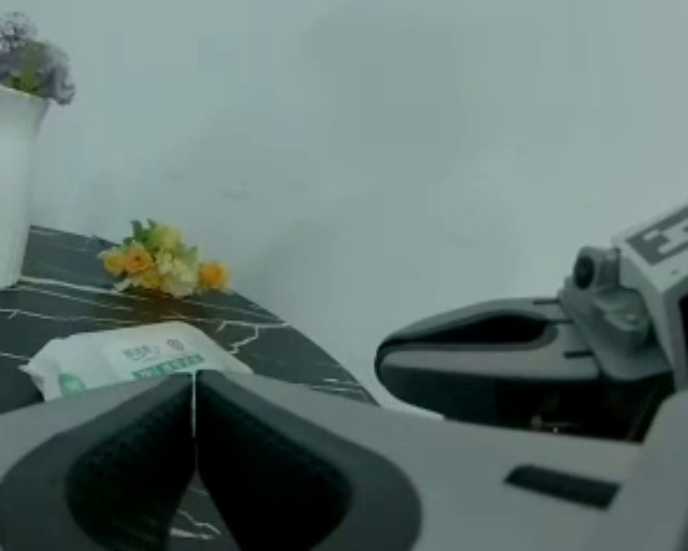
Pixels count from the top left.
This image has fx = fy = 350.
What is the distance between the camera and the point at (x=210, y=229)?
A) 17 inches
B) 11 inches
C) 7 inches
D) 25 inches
D

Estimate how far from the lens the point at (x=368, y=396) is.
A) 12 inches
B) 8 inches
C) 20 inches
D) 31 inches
C

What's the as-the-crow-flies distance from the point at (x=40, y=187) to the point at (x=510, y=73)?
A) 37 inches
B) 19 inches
A

